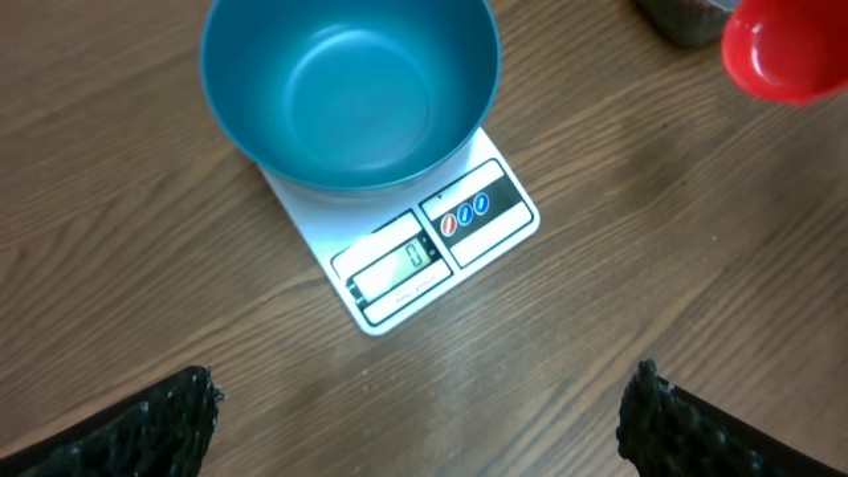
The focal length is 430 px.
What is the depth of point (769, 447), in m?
0.063
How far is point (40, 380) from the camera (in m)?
0.287
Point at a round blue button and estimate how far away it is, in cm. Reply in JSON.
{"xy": [481, 200], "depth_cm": 31.2}
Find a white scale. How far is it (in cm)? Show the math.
Location: (399, 244)
Opposite edges: (315, 257), (492, 144)
Size in pixels = sqrt((492 - 315)^2 + (257 - 144)^2) = 210 px
True size: about 15.1 cm
Distance from the camera = focal length * true size / size in pixels = 430 * 15.1 / 210 = 30.9 cm
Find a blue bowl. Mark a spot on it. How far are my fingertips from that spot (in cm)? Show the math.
Where the fingertips would meet: at (421, 391), depth: about 9.5 cm
Blue bowl: at (351, 81), depth: about 30.2 cm
Forward = object depth - fingertip depth = 30.2 - 9.5 = 20.7 cm
Right of the fingertips: about -5.1 cm
Down from the fingertips: about -14.5 cm
Straight-line distance = sqrt(forward^2 + right^2 + down^2) = sqrt(20.7^2 + (-5.1)^2 + (-14.5)^2) = 25.8 cm
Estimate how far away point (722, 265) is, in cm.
33.2
